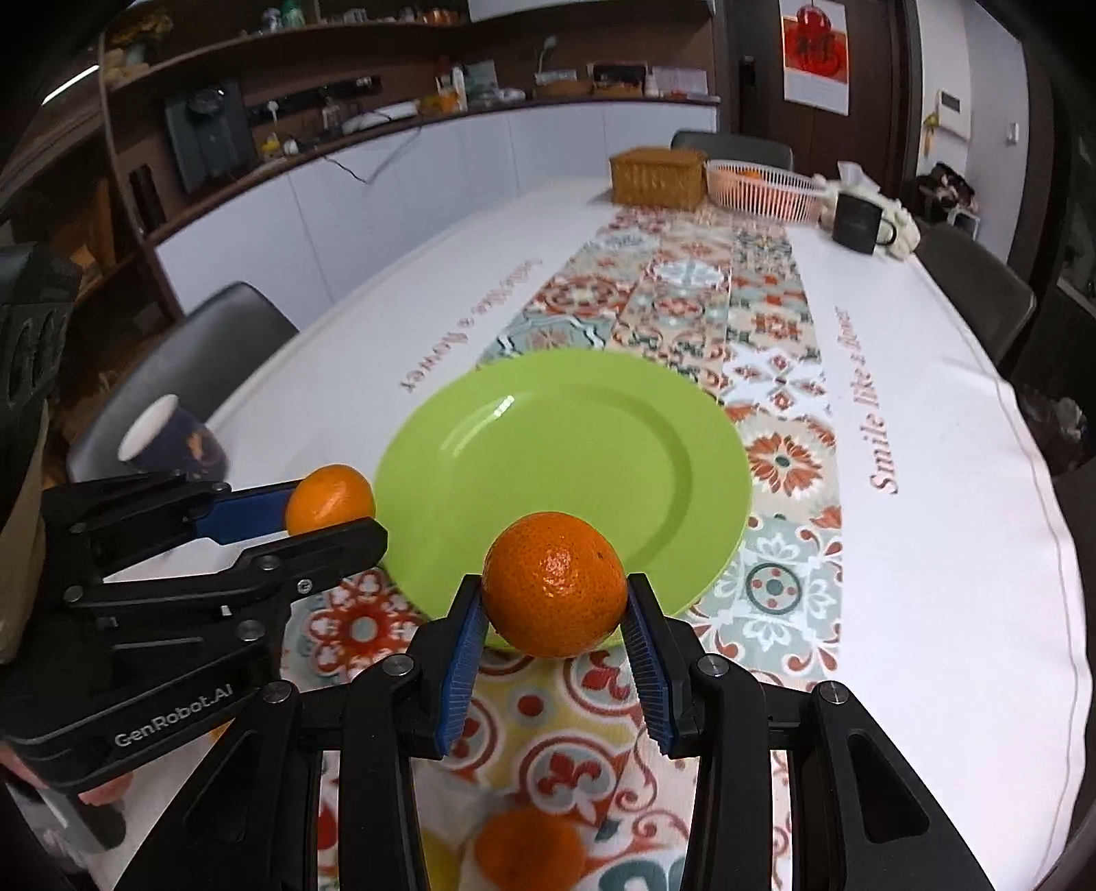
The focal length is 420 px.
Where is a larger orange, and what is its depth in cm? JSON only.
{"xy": [553, 576], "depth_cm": 9.8}
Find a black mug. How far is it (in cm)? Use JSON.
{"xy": [857, 218], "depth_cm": 46.7}
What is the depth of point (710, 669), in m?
0.07
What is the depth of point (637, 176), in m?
0.60
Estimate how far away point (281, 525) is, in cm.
13.9
